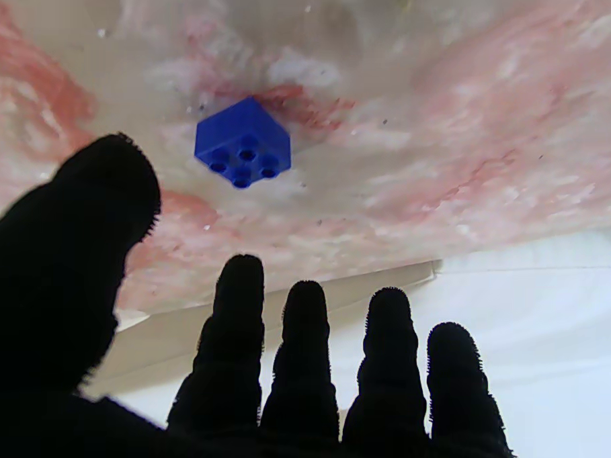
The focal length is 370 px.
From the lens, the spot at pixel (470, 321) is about 12.2 inches away.
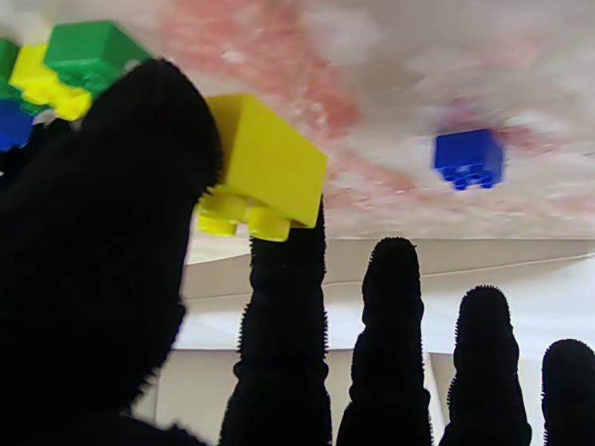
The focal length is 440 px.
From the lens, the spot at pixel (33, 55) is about 8.8 inches away.
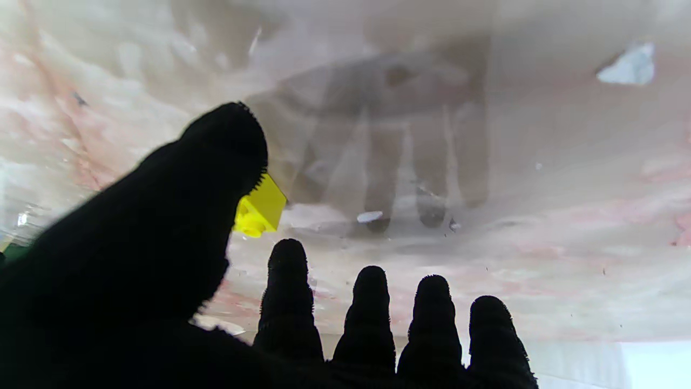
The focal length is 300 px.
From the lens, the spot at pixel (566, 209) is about 5.5 inches away.
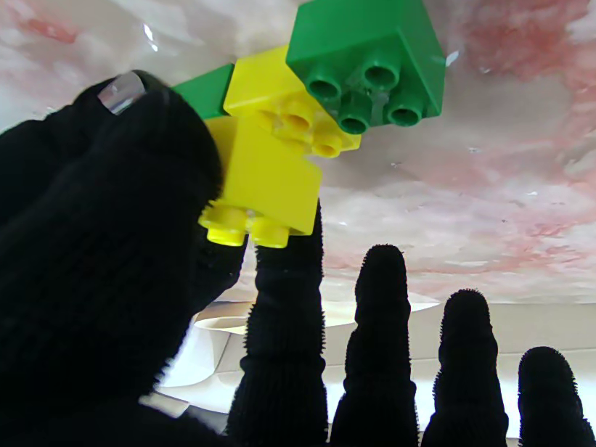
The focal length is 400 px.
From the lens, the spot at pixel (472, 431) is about 4.3 inches away.
